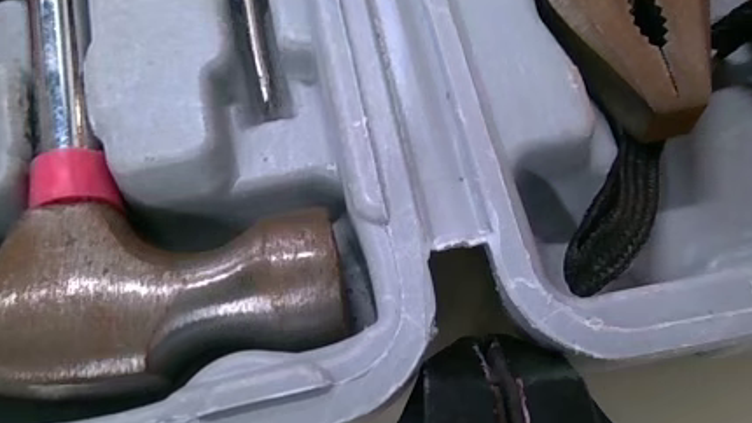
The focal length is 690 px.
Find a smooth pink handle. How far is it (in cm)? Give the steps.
Location: (70, 175)
Opposite edges: (30, 177), (112, 179)
Apparent size = sqrt((112 - 30)**2 + (179 - 177)**2) = 82 px
Physical size ~ 1.1 cm
Distance from the camera = focal length * physical size / apparent size = 690 * 1.1 / 82 = 9.3 cm
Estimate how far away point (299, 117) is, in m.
0.103
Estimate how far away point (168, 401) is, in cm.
8.6
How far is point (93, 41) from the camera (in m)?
0.108
